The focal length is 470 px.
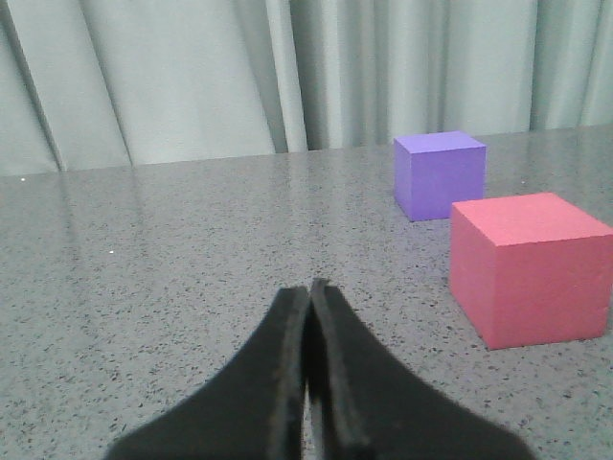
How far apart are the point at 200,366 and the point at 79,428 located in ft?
0.20

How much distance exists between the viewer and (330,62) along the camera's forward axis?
1.968 feet

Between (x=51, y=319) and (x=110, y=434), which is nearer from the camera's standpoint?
(x=110, y=434)

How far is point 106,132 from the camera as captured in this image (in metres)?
0.62

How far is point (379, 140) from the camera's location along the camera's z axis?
0.66 metres

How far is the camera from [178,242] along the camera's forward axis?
39.5cm

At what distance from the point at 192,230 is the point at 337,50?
0.31 meters

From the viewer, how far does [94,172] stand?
2.061 ft

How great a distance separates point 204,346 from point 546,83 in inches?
23.53

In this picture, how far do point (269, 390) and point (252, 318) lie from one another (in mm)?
217

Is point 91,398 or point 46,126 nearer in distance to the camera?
point 91,398

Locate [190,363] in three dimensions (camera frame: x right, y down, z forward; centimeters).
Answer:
(-6.2, 8.2, 24.9)

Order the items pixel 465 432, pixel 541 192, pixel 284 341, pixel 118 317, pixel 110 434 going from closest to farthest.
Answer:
pixel 465 432
pixel 284 341
pixel 110 434
pixel 118 317
pixel 541 192

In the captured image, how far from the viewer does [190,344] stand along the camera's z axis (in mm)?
263

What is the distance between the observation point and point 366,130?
660mm

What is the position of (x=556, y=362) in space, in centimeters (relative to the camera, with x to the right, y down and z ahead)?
(11.9, 7.4, 22.7)

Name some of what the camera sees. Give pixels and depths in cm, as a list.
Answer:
- pink-red cube (527, 267): 22.4 cm

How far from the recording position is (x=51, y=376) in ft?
0.82
